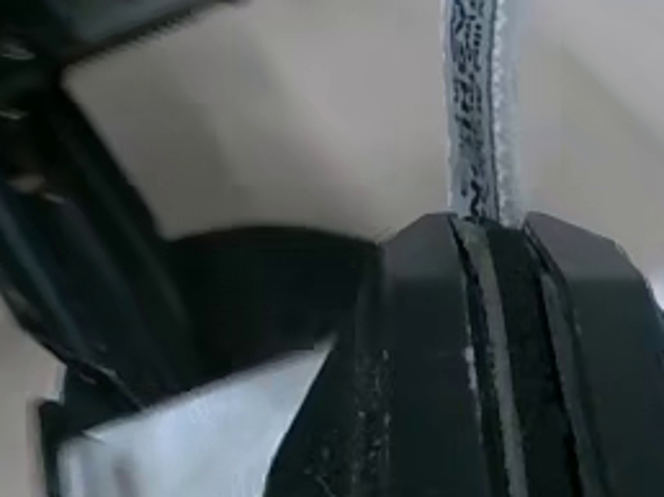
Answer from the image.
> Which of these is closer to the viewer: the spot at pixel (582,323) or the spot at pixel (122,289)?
The spot at pixel (582,323)
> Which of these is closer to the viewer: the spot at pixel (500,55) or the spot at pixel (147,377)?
The spot at pixel (500,55)
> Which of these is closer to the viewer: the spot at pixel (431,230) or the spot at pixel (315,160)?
The spot at pixel (431,230)
